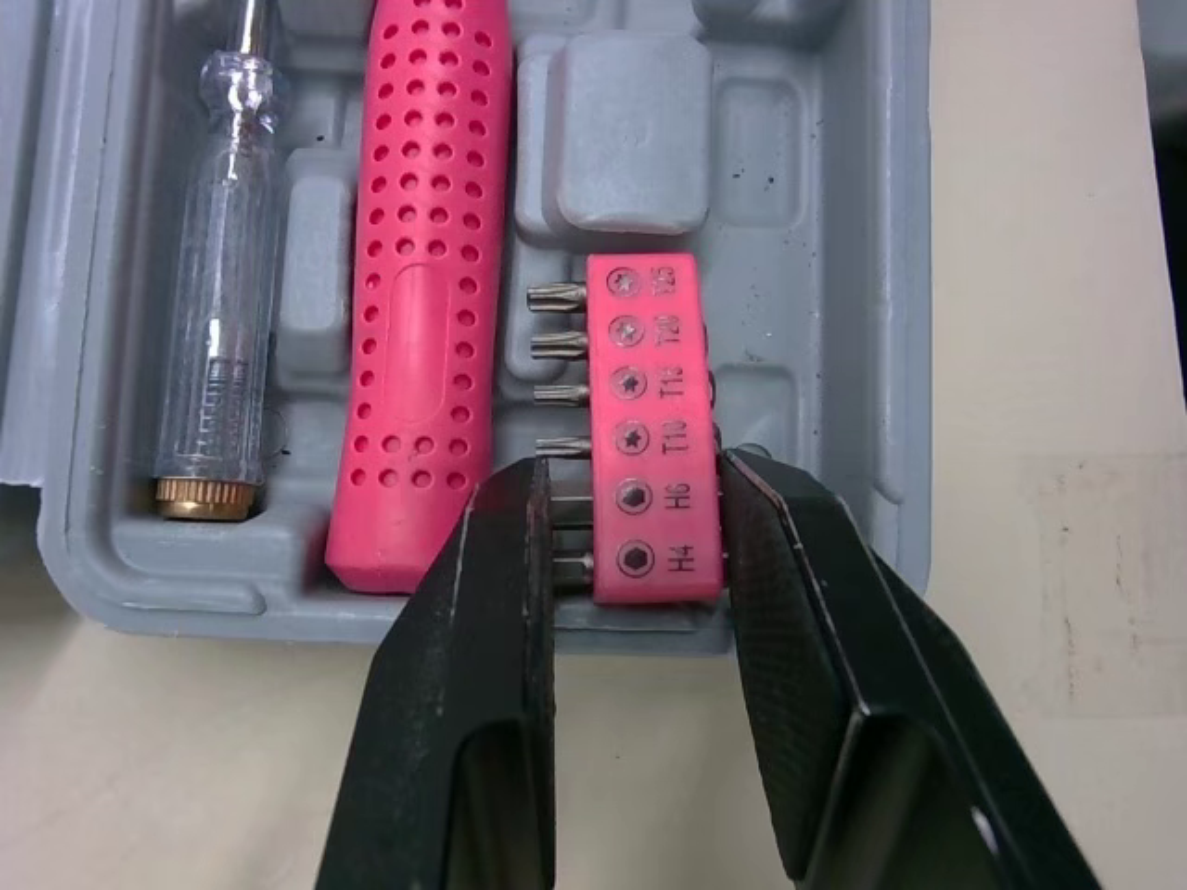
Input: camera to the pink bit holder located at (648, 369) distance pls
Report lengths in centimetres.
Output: Around 10.0 centimetres.
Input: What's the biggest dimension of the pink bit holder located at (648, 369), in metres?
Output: Around 0.048 metres.
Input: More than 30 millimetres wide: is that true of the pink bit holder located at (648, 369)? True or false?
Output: False.
